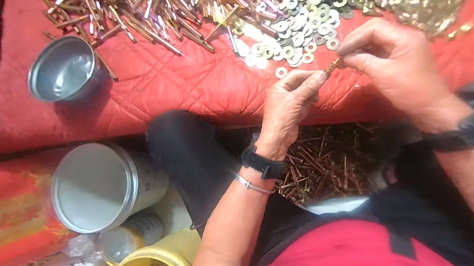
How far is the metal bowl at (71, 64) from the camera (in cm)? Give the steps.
Edge pixels: (27, 75), (106, 75)
Physical size ≈ 15.8 cm
Apparent size = 106 - 27 = 79 px
Focal length ≈ 200 px
Depth = focal length × physical size / apparent size = 200 × 15.8 / 79 = 40.0 cm
